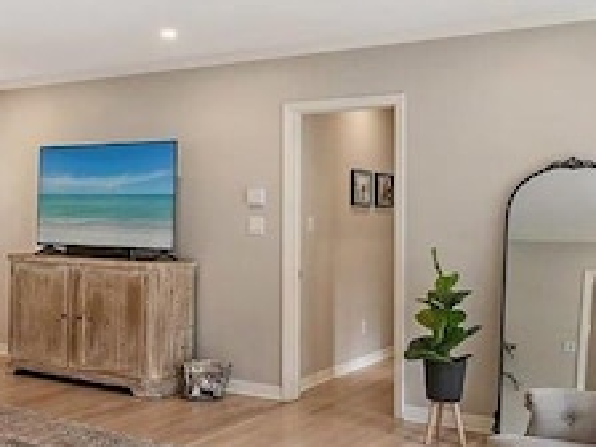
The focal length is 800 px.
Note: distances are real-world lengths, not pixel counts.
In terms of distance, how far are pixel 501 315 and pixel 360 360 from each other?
2284 mm

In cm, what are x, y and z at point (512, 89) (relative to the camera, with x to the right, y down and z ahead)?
(127, -82, 493)

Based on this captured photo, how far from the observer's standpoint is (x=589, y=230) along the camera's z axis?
15.3 ft

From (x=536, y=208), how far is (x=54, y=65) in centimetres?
373

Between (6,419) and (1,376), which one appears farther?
(1,376)

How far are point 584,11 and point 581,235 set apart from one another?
127 cm

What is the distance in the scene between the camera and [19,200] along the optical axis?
698 cm

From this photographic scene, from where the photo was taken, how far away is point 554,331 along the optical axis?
4.76 meters

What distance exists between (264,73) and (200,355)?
2.18m

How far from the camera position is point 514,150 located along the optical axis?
4.92 meters

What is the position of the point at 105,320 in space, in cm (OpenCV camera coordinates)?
(-144, 72, 589)

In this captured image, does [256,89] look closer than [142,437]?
No

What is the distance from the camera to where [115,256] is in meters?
6.26

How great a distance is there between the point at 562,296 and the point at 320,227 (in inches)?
81.0

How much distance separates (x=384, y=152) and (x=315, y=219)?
57.2 inches

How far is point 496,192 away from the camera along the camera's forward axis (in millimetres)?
4977

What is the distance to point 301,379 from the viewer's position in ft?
19.9

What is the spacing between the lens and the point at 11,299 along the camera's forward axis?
6.35 m

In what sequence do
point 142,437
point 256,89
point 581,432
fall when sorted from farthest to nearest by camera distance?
point 256,89
point 142,437
point 581,432

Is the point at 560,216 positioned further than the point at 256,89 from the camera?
No

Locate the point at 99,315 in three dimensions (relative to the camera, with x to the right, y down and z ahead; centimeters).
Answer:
(-149, 68, 591)

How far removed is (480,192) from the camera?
5.03 meters

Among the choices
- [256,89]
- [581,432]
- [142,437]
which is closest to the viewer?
[581,432]
